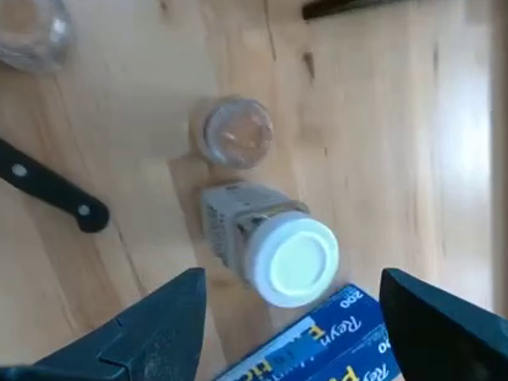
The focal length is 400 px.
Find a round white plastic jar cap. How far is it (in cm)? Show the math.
Location: (292, 244)
Edge pixels: (258, 291), (324, 225)
Apparent size = √((324 - 258)² + (291 - 225)²) = 93 px
Real size ≈ 4.4 cm
Distance = focal length × real size / apparent size = 400 × 4.4 / 93 = 18.9 cm
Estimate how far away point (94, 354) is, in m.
0.06
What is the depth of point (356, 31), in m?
0.29
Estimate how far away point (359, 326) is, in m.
0.29
